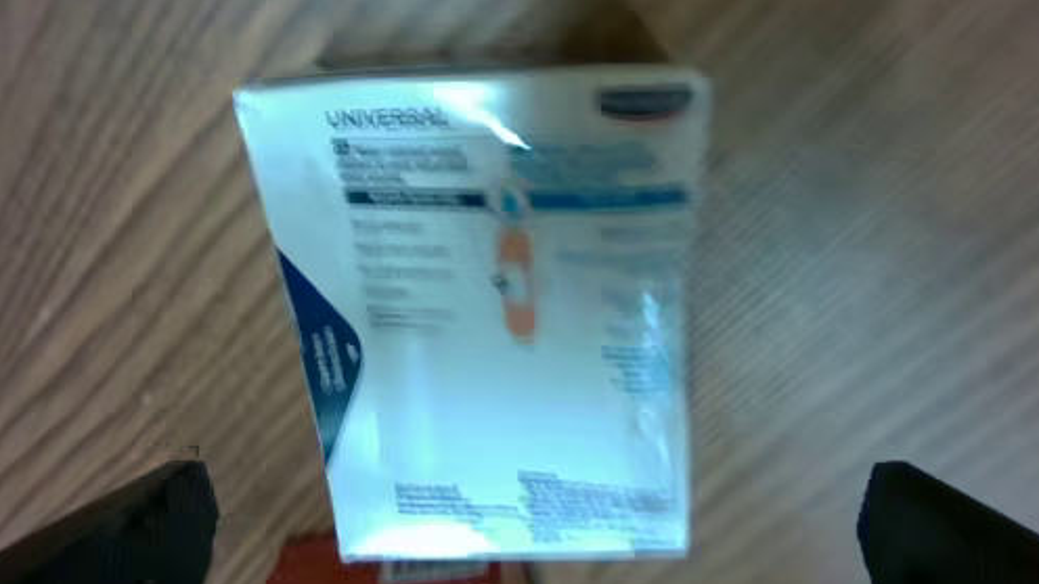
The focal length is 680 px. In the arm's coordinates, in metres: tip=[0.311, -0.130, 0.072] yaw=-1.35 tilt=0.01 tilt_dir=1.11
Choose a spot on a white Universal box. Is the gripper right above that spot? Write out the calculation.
White Universal box: at (491, 296)
Spot straight below the gripper: (530, 344)
Gap right in the picture ≈ -0.007 m
Gap up in the picture ≈ 0.010 m
Picture right, in the arm's axes = (cos(yaw), sin(yaw)) = (cos(-1.35), sin(-1.35)) = (0.219, -0.976)
Picture up, in the arm's axes = (-sin(yaw), cos(yaw)) = (0.976, 0.219)
Move = gap right × picture right + gap up × picture up = -0.007 × (0.219, -0.976) + 0.010 × (0.976, 0.219) = (0.008, 0.009) m
Goal = tip + move = (0.311, -0.130) + (0.008, 0.009) = (0.319, -0.121) m
Distance to move = √(0.008² + 0.009²) = 0.012 m
Lined up (within 0.02 m)? 0.012 < 0.02, so yes
